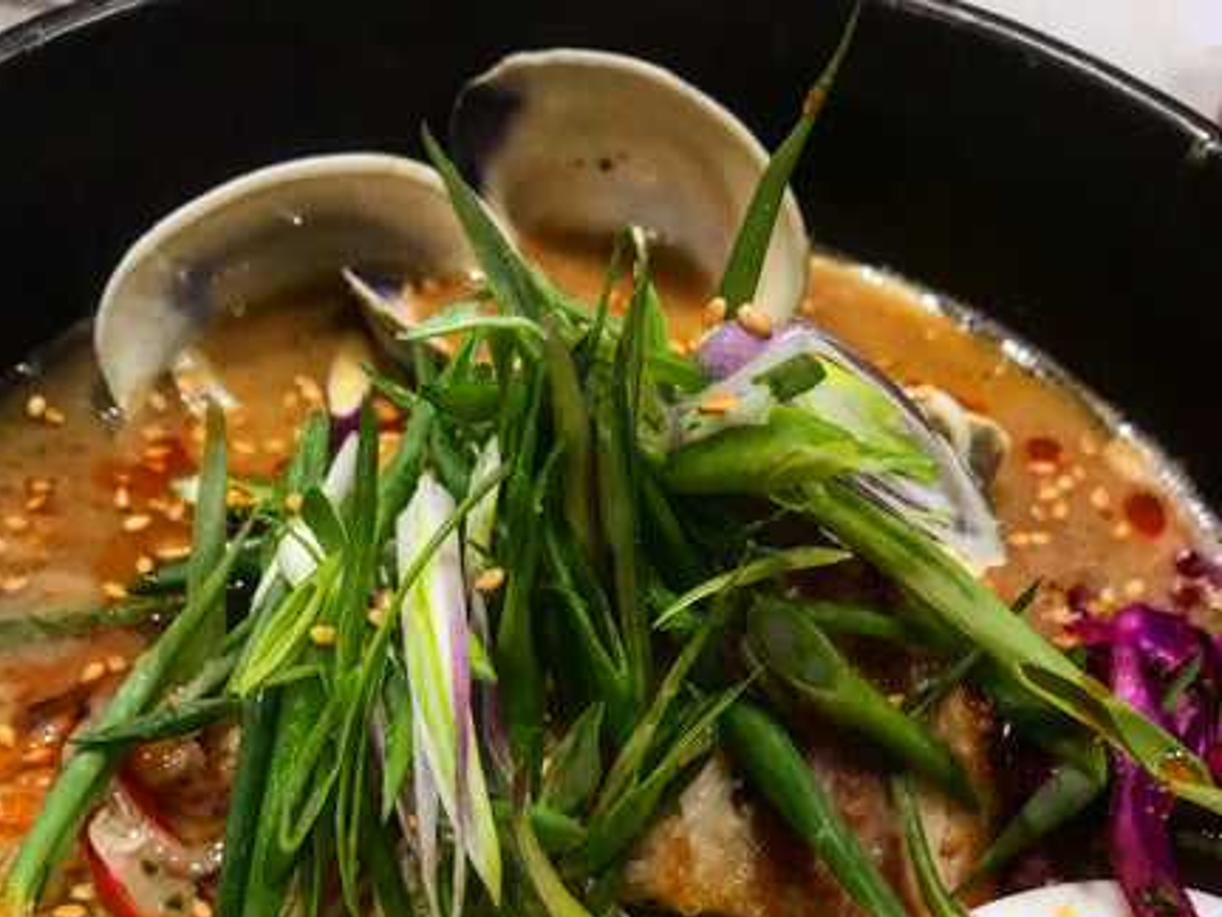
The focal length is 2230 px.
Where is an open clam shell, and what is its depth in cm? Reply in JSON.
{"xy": [270, 253], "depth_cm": 23.1}
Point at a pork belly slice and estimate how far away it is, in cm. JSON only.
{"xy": [784, 870], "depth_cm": 19.1}
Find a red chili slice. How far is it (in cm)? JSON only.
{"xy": [142, 878], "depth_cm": 19.6}
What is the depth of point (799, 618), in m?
0.184
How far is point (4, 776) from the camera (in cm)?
20.5
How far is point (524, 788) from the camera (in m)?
0.184
